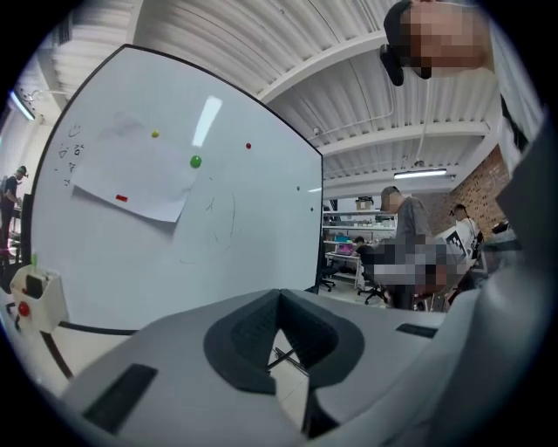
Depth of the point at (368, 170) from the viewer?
Maybe 362.2 cm.
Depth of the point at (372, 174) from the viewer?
Maybe 370.0 cm.
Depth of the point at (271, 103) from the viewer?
Maybe 163.2 cm.
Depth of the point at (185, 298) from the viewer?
Maybe 30.9 cm.
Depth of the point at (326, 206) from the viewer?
Maybe 512.4 cm.
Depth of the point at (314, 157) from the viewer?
Maybe 82.3 cm.
